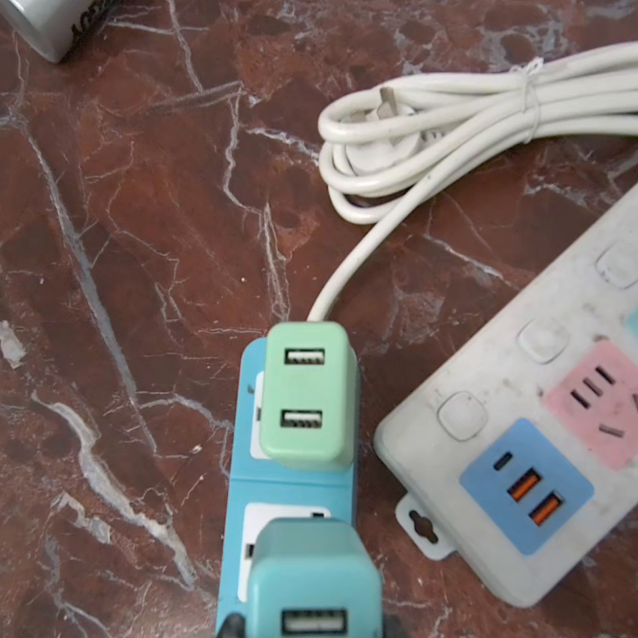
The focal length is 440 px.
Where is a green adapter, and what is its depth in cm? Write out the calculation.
Pixel: (312, 363)
Opposite edges: (262, 393), (356, 397)
Span in pixels = √((356 − 262)² + (397 − 393)²) = 94 px
Physical span ≈ 2.8 cm
Depth = focal length × physical span / span in pixels = 440 × 2.8 / 94 = 13.1 cm
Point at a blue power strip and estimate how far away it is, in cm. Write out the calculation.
Pixel: (268, 489)
Opposite edges: (230, 482), (356, 494)
Span in pixels = √((356 − 230)² + (494 − 482)²) = 127 px
Physical span ≈ 5.0 cm
Depth = focal length × physical span / span in pixels = 440 × 5.0 / 127 = 17.3 cm
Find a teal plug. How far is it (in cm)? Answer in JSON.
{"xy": [312, 631], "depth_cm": 8.3}
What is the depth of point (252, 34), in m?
0.270
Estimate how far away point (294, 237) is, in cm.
23.3
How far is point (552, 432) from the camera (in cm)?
16.3
